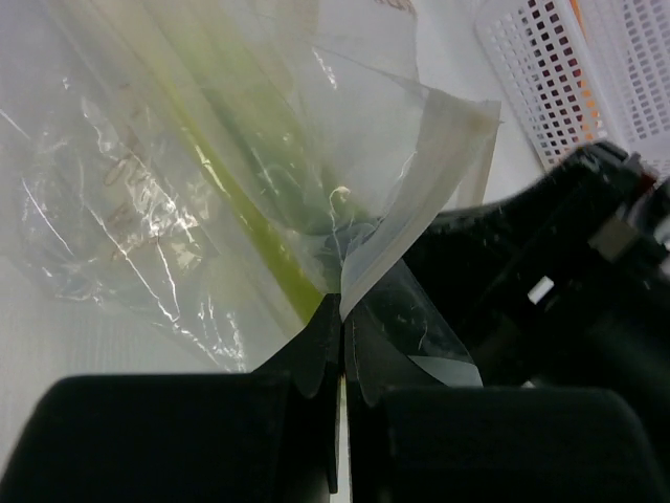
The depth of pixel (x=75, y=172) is 0.23 m.
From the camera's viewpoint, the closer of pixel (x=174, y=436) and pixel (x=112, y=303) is pixel (x=174, y=436).
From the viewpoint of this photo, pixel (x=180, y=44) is 0.27 m away.
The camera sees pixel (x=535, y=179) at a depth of 0.47 m.
